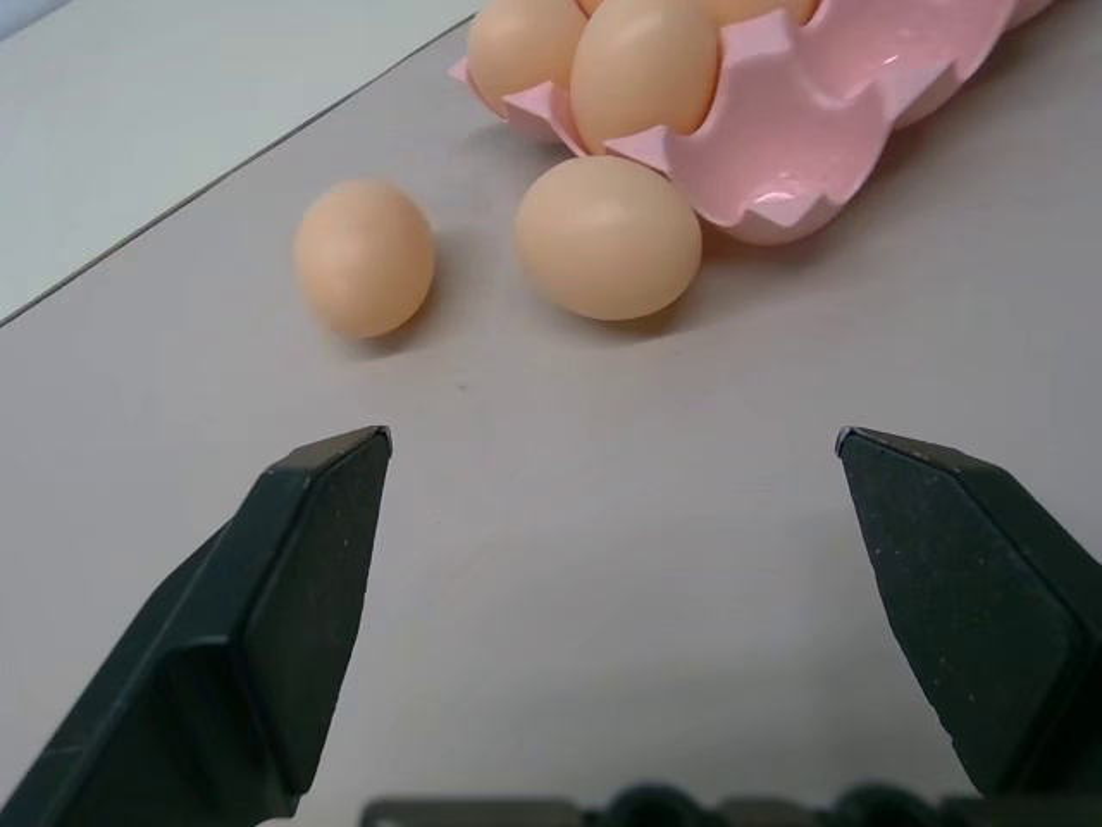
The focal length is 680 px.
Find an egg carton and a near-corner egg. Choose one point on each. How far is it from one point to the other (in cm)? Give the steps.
Egg carton: pixel (813, 95), depth ≈ 16.3 cm
Near-corner egg: pixel (644, 73), depth ≈ 16.5 cm
Difference across the image ≈ 4.1 cm
Depth difference = 16.5 - 16.3 = 0.2 cm
Distance = √(difference across the image² + depth difference²) = √(4.1² + 0.2²) = 4.1 cm
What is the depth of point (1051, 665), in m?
0.061
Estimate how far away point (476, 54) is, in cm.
19.4
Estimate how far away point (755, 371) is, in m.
0.153
